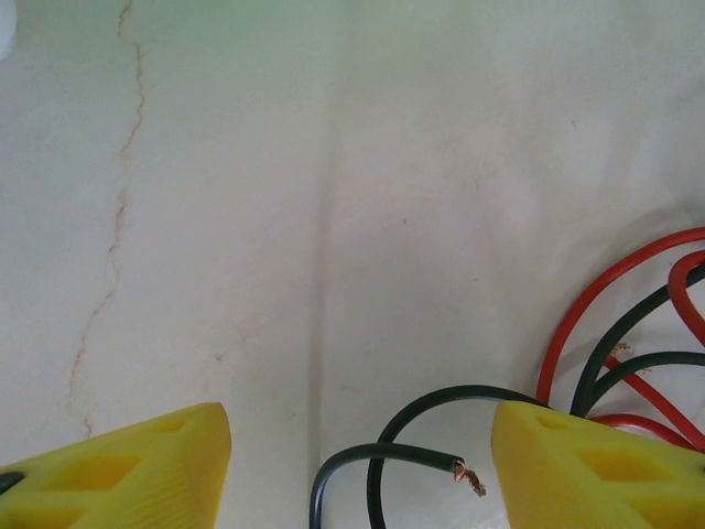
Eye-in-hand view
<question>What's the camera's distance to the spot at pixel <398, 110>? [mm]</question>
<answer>119 millimeters.</answer>
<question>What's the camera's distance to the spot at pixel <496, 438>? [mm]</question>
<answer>92 millimeters.</answer>
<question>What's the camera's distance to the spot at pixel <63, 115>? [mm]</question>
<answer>124 millimeters.</answer>
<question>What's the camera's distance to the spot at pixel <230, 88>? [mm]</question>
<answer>122 millimeters.</answer>
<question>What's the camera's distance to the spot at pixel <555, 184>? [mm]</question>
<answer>116 millimeters.</answer>
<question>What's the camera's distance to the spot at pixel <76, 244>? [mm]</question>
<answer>124 millimeters.</answer>
